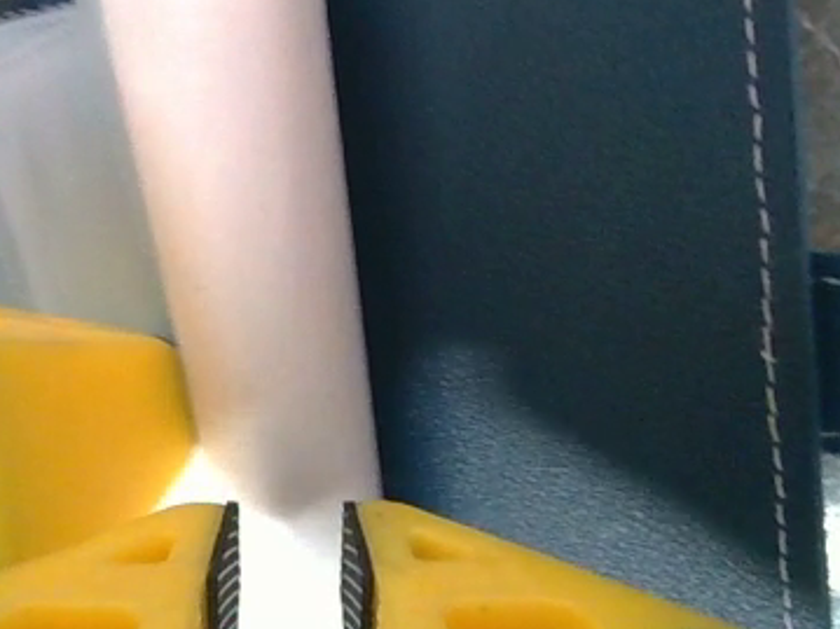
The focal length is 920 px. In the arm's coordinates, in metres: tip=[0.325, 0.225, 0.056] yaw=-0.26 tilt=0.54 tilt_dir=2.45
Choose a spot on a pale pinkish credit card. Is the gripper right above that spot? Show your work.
Pale pinkish credit card: at (232, 253)
Where the gripper would land: (379, 445)
Gap right in the picture ≈ -0.013 m
Gap up in the picture ≈ 0.026 m
Picture right, in the arm's axes = (cos(yaw), sin(yaw)) = (cos(-0.26), sin(-0.26)) = (0.966, -0.257)
Picture up, in the arm's axes = (-sin(yaw), cos(yaw)) = (0.257, 0.966)
Move = gap right * picture right + gap up * picture up = -0.013 * (0.966, -0.257) + 0.026 * (0.257, 0.966) = (-0.006, 0.028) m
New position = tip + move = (0.325, 0.225) + (-0.006, 0.028) = (0.319, 0.253) m
Length of the move = sqrt((-0.006)^2 + 0.028^2) = 0.029 m
Lined up (within 0.02 m)? 0.029 >= 0.02, so no
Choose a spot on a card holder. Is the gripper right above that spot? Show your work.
Card holder: at (560, 160)
Where the gripper would land: (379, 445)
Gap right in the picture ≈ 0.017 m
Gap up in the picture ≈ 0.036 m
Picture right, in the arm's axes = (cos(yaw), sin(yaw)) = (cos(-0.26), sin(-0.26)) = (0.966, -0.257)
Picture up, in the arm's axes = (-sin(yaw), cos(yaw)) = (0.257, 0.966)
Move = gap right * picture right + gap up * picture up = 0.017 * (0.966, -0.257) + 0.036 * (0.257, 0.966) = (0.026, 0.030) m
New position = tip + move = (0.325, 0.225) + (0.026, 0.030) = (0.351, 0.255) m
Length of the move = sqrt(0.026^2 + 0.030^2) = 0.040 m
Lined up (within 0.02 m)? 0.040 >= 0.02, so no
